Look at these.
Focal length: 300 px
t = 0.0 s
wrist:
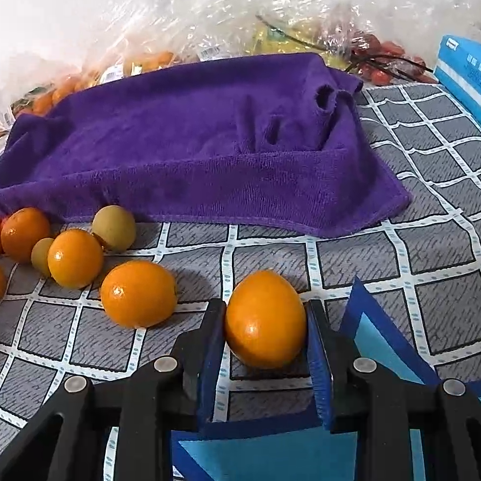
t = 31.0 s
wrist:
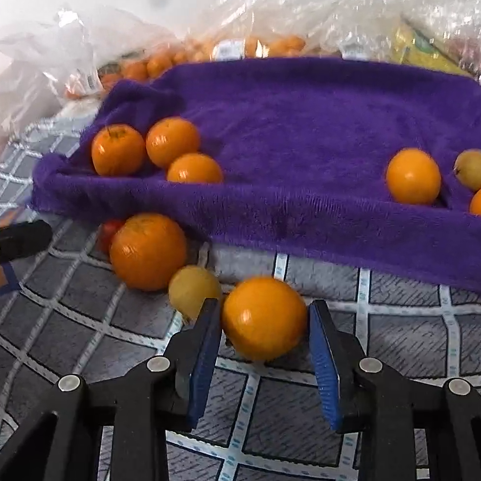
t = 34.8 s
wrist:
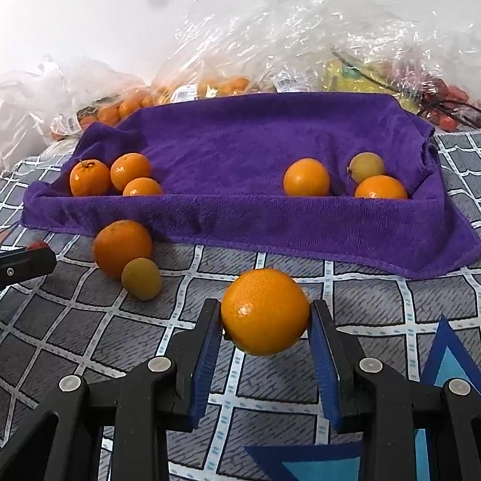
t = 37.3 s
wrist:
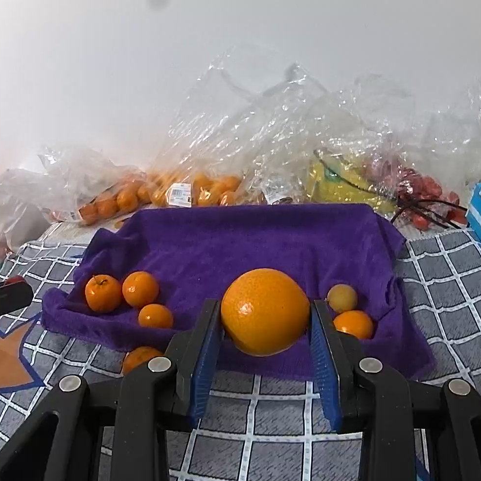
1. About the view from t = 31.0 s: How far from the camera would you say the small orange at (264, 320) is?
103 millimetres
